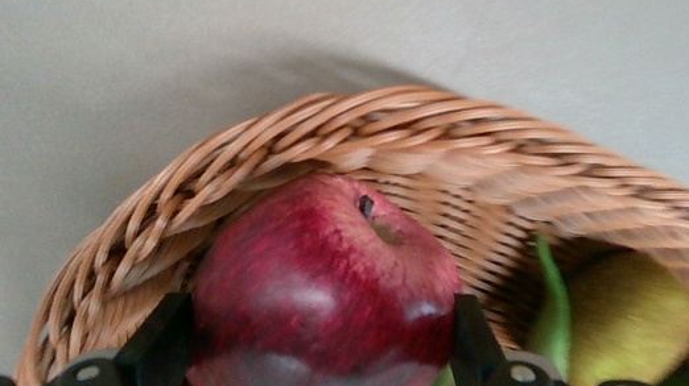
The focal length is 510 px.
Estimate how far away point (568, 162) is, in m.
0.175
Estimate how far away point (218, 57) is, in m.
0.205
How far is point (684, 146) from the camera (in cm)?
25.7
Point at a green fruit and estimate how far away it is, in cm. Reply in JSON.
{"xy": [634, 312], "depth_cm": 20.9}
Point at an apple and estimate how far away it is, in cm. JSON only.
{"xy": [324, 290], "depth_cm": 12.1}
